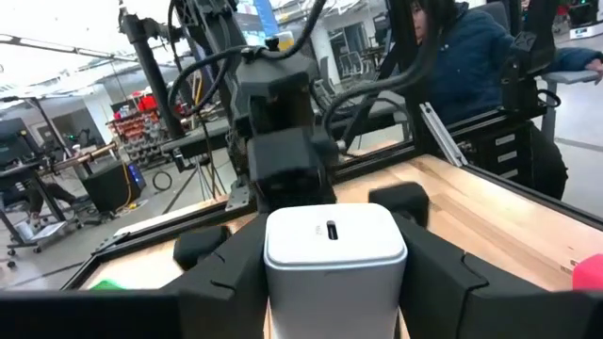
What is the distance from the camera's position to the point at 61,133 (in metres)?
4.28

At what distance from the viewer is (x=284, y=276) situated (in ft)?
0.25

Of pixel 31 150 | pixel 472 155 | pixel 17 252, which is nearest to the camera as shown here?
pixel 472 155

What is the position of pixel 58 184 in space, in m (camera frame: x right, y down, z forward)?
(-3.102, 0.151, 3.815)

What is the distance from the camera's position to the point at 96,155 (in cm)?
426.5

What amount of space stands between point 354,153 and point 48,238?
4.34 meters

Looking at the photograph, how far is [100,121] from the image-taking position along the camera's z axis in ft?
15.49

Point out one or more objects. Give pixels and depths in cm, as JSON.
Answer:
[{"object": "white cube-like block", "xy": [335, 247], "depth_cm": 7.8}, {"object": "table", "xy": [499, 218], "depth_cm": 37.5}]

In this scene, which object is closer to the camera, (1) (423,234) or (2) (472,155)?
(1) (423,234)

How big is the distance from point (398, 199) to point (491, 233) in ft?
0.74

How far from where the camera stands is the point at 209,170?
1.10 metres

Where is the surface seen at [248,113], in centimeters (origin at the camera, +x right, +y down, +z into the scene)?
(-4.5, -4.7, 24.5)

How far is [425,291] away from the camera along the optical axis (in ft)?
0.25

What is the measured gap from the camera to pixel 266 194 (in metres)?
0.20

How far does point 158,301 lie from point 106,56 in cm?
547.9

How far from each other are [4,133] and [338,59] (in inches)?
162.14

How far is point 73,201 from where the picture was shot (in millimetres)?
3950

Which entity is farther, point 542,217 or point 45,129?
point 45,129
